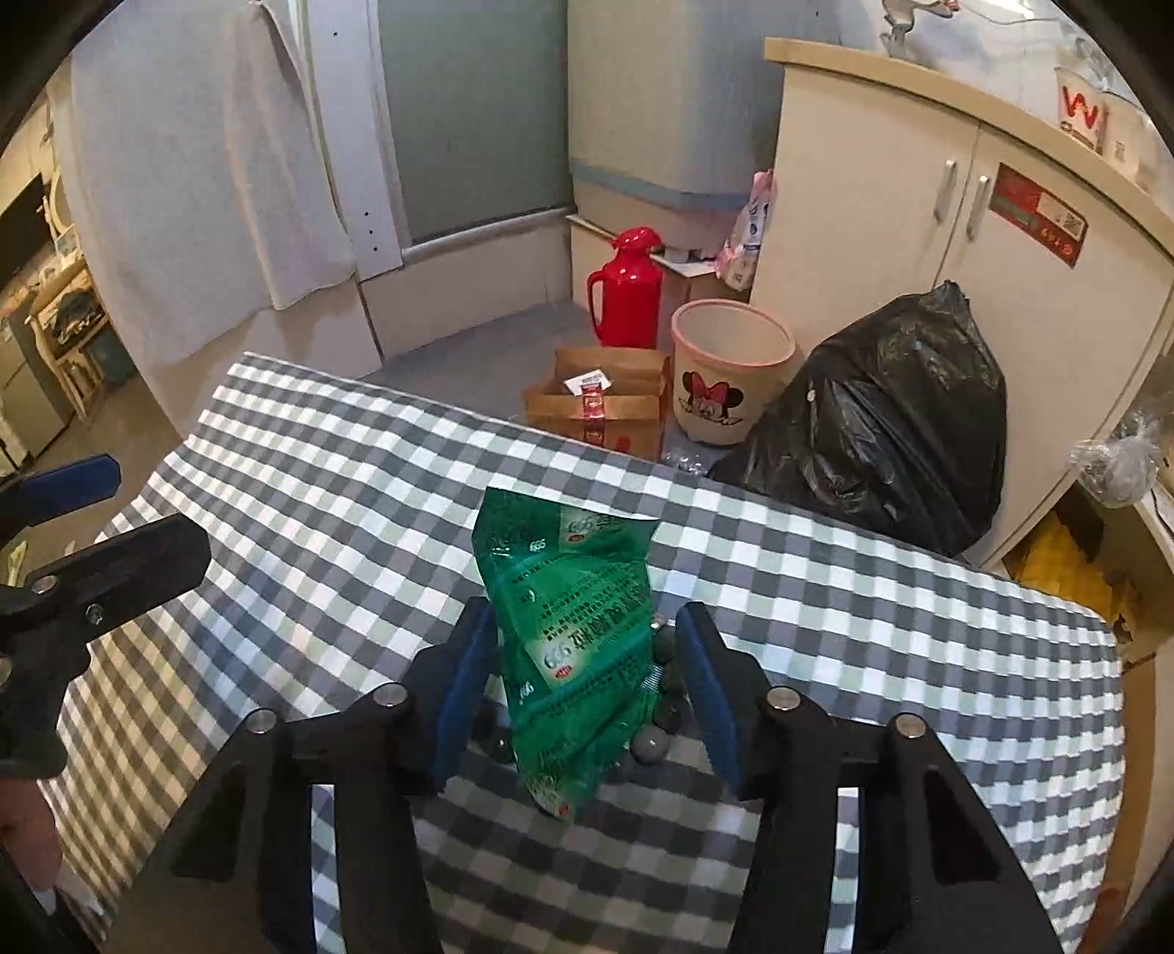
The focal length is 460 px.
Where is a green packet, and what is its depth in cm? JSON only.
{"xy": [564, 574], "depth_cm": 11.7}
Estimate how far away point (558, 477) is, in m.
0.19
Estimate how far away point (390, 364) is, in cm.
112.0
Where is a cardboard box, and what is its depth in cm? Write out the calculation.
Position in the image: (629, 422)
Edges: (538, 383), (669, 408)
Size in pixels = sqrt((669 - 538)^2 + (408 - 383)^2) = 133 px
Real size ≈ 19.4 cm
Depth = focal length * real size / size in pixels = 460 * 19.4 / 133 = 67.1 cm
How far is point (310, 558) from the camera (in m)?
0.16
